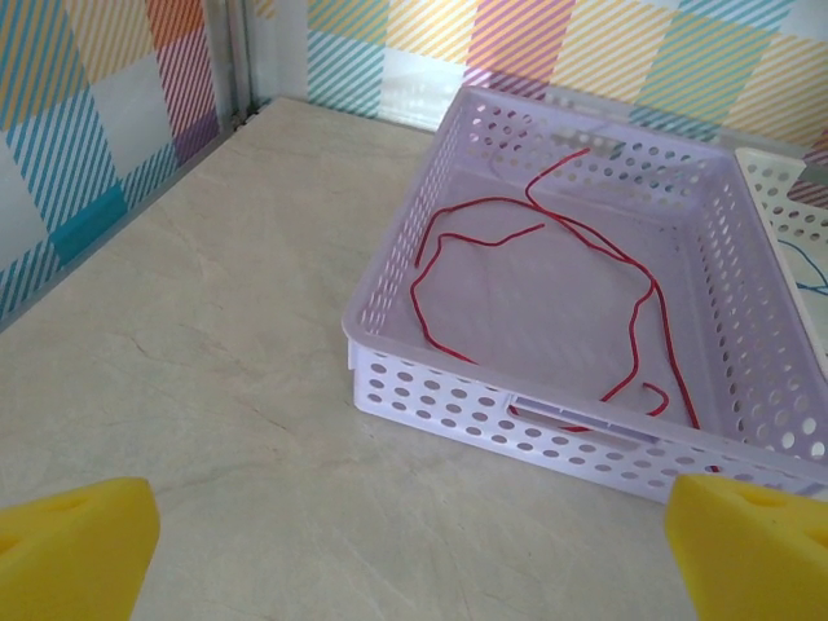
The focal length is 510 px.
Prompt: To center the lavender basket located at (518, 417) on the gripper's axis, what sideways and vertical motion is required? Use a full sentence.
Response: In the tool frame, pointing the fingers straight at the lavender basket located at (518, 417) calls for a shift of 0.059 meters right and 0.098 meters down.

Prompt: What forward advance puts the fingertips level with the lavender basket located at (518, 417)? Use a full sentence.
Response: The forward distance from the fingertips along the tool axis to the lavender basket located at (518, 417) is 0.152 meters.

